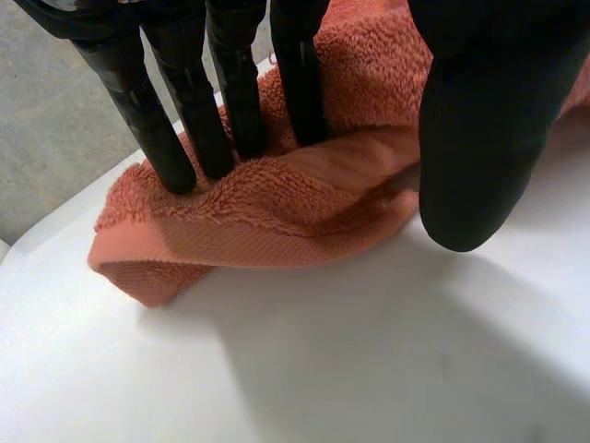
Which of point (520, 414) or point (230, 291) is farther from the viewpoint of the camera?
point (230, 291)

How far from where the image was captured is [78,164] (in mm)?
547

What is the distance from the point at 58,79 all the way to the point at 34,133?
84 mm

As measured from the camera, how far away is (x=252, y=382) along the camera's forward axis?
12.6cm

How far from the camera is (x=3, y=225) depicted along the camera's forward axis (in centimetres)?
53.5

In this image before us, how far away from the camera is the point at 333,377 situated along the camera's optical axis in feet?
0.367

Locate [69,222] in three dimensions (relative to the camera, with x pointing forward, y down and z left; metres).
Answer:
(0.430, -0.002, 0.271)

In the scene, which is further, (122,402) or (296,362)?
(122,402)

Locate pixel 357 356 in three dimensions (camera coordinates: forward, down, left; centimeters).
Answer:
(11.3, 4.1, -1.9)

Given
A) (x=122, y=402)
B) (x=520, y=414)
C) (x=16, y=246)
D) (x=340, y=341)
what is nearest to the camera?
(x=520, y=414)

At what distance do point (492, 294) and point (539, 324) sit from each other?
0.015 metres

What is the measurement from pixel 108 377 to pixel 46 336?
3.68 inches

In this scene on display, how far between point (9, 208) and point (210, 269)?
0.511 meters

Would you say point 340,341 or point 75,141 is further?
point 75,141

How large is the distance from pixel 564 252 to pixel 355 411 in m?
0.076

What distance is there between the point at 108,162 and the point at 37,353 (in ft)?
1.341

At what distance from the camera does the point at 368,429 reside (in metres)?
0.095

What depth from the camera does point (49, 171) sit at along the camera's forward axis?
53.5 cm

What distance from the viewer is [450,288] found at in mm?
115

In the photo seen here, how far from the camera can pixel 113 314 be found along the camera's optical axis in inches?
8.23

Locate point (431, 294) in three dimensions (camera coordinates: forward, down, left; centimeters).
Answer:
(11.6, 2.3, -4.4)

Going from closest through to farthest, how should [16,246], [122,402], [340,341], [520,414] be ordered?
[520,414] → [340,341] → [122,402] → [16,246]

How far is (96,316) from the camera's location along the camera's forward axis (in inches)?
8.54
